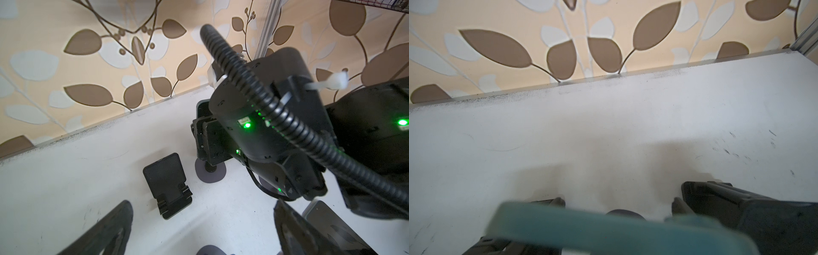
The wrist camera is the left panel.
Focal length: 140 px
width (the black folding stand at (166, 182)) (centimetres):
7
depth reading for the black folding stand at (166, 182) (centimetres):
28
